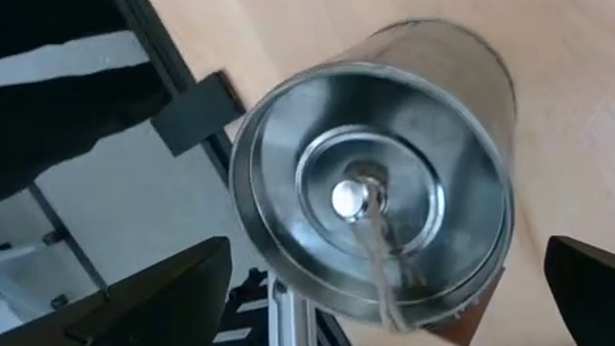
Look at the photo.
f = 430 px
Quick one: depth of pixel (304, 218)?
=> 12.2 centimetres
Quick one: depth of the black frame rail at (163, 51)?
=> 22.8 centimetres
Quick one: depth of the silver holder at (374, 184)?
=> 10.7 centimetres
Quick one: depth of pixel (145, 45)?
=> 22.7 centimetres
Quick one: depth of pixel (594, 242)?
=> 17.2 centimetres
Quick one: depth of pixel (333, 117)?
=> 10.6 centimetres
